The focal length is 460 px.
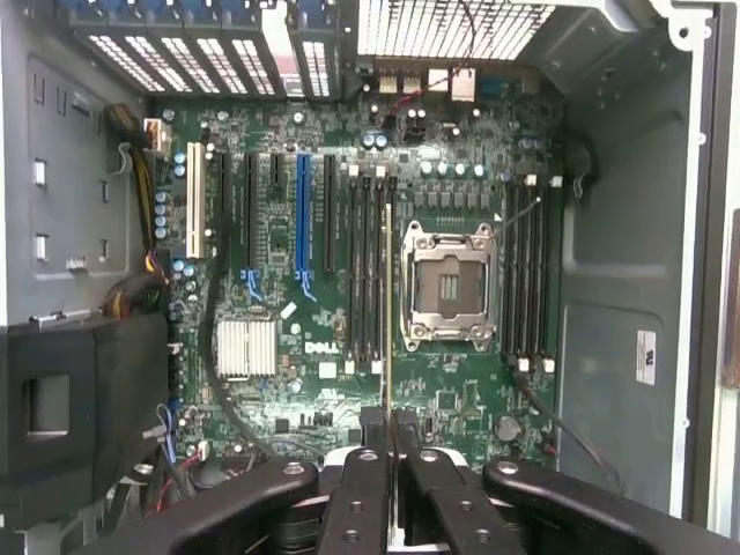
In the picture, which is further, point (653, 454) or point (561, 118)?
point (561, 118)

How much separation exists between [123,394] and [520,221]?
30.9 cm

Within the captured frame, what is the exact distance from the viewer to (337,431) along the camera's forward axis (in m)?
0.37

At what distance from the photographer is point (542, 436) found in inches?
14.79

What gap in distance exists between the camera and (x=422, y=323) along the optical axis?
36.2 centimetres

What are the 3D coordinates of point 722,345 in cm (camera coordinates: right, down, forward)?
(17.1, 3.0, 21.8)

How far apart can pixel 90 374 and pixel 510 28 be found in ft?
1.02

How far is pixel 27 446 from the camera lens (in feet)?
0.72

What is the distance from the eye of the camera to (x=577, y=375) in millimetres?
346

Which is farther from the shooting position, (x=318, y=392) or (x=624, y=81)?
(x=318, y=392)

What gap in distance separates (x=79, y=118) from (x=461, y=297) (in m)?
0.29

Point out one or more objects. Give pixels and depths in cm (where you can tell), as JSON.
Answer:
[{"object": "socket", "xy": [448, 285], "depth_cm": 36.4}, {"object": "ram", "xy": [387, 347]}]

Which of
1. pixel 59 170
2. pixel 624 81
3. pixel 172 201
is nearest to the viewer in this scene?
pixel 59 170

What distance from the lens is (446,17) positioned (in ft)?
0.88

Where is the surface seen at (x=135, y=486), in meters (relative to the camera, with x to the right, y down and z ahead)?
(-0.167, 0.146, 0.323)

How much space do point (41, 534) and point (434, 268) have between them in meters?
0.30

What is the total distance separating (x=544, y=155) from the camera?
365 mm

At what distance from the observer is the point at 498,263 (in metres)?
0.37
